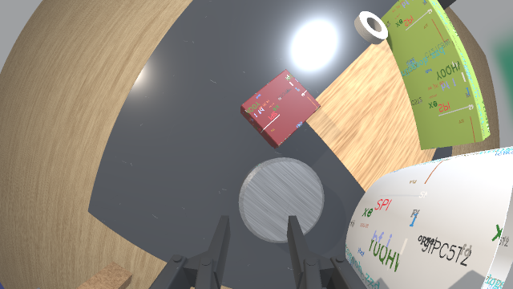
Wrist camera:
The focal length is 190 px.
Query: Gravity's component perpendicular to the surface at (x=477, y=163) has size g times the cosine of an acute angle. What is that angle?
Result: 88 degrees
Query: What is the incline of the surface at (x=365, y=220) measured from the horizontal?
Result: 80 degrees
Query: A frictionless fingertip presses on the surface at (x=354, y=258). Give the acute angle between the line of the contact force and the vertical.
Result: 80 degrees
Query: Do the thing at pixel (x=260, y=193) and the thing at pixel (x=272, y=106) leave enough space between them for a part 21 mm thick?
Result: no
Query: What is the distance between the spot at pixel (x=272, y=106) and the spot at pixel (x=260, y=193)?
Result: 85 mm
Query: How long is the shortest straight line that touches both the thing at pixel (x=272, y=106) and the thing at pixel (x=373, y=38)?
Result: 172 mm
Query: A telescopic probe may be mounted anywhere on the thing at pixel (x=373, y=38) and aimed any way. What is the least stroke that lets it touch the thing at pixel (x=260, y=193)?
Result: 236 mm
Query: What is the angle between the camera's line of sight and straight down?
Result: 8 degrees
